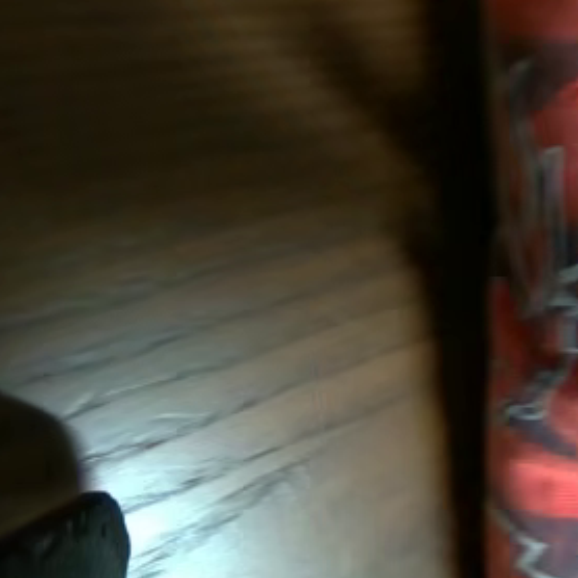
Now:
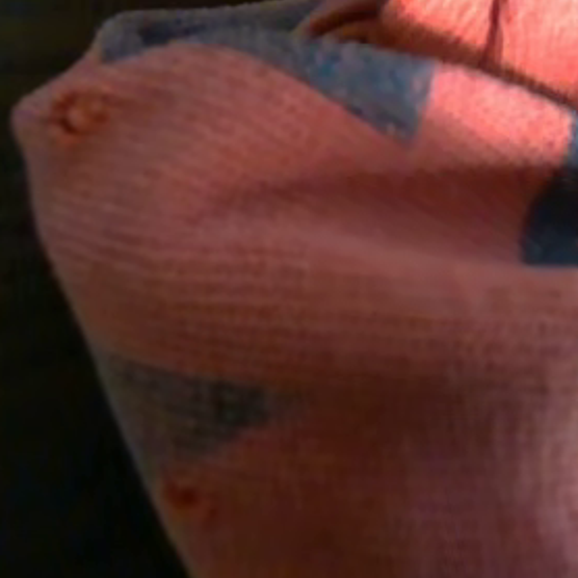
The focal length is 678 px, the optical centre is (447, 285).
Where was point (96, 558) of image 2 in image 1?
[444, 253]
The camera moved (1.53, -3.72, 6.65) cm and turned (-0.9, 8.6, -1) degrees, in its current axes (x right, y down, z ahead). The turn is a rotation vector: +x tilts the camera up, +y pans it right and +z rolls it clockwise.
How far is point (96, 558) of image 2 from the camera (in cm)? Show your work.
In image 1: (444, 253)
Lens distortion: small
Corrected for the turn = (444, 253) rotated by (0.9, -8.6, 1) degrees = (342, 241)
Parallax in y = 241 − 558 = -317 px
Pixels from centre = 241 − 285 = -44 px
Depth = (focal length × move down − pixels from centre × move ahead) ÷ parallax = (678 × (-3.72) − (-44) × 6.65) ÷ (-317) = (-2522.16 − (-292.6)) ÷ (-317) = -2229.56 ÷ (-317) = 7.0 cm
